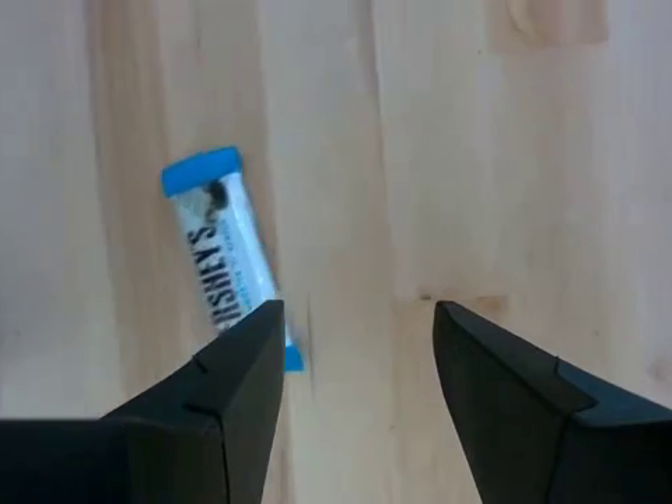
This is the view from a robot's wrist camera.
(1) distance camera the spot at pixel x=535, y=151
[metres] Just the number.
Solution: 0.176
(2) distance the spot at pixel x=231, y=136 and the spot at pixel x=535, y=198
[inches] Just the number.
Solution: 4.9
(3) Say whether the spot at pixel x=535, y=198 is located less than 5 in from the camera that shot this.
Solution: no
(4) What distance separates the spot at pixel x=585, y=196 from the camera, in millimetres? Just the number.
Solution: 174
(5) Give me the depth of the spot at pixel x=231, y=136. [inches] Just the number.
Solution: 7.5
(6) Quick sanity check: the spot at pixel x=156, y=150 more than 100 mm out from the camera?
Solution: yes
